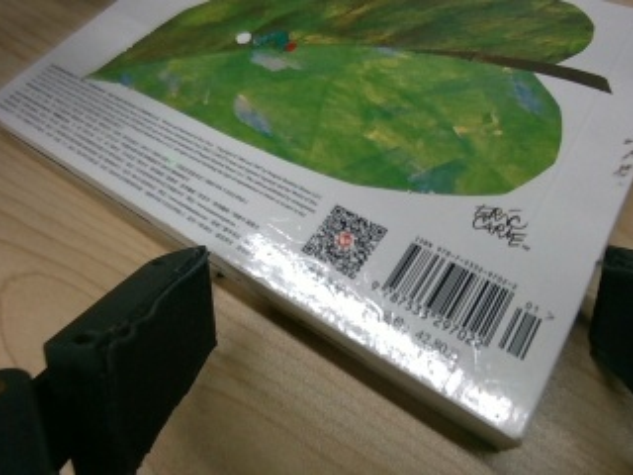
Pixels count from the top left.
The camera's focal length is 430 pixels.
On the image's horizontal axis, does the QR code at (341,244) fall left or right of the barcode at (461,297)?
left
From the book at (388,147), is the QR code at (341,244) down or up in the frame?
down
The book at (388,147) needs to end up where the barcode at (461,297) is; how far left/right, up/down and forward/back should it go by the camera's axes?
right by 1.1 centimeters, down by 3.4 centimeters, back by 3.0 centimeters
